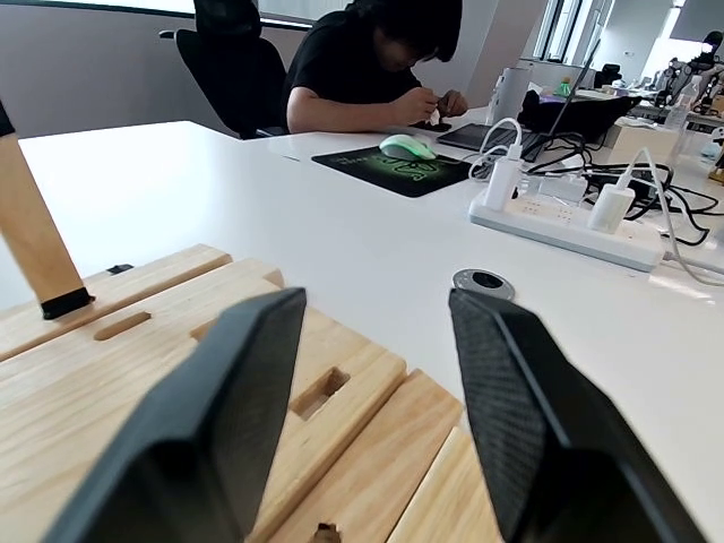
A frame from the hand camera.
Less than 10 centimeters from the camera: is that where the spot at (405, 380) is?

No

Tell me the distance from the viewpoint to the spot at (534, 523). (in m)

About 0.060 meters

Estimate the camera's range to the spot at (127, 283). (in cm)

About 24.2 centimeters

